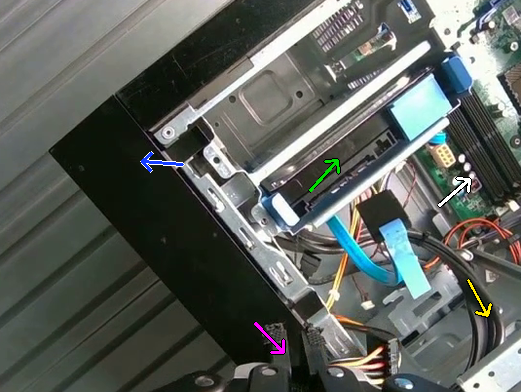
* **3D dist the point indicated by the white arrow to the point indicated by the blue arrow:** 289 millimeters.
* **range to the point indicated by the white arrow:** 332 millimeters.
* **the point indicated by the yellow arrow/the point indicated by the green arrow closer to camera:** The point indicated by the green arrow.
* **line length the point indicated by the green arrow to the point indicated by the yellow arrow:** 163 millimeters.
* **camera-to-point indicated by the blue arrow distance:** 157 millimeters.
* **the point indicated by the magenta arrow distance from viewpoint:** 131 millimeters.
